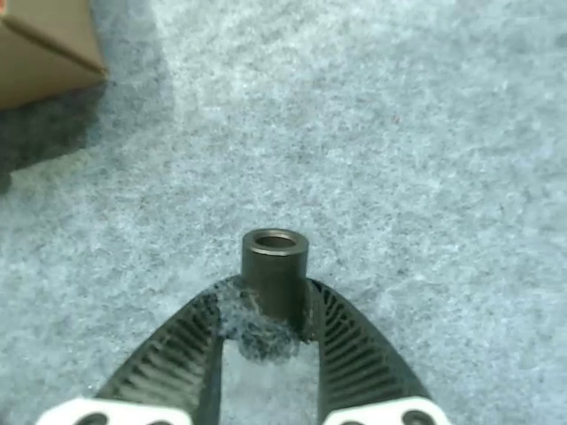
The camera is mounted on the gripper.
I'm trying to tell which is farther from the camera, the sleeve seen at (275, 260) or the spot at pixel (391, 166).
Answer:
the spot at pixel (391, 166)
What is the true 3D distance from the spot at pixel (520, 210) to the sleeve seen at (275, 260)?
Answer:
around 9.3 centimetres
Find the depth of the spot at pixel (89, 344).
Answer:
around 15.4 centimetres
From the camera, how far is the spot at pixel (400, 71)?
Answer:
around 13.9 centimetres
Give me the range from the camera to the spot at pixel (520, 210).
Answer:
around 14.0 centimetres
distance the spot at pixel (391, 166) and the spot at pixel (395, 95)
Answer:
around 2.5 centimetres
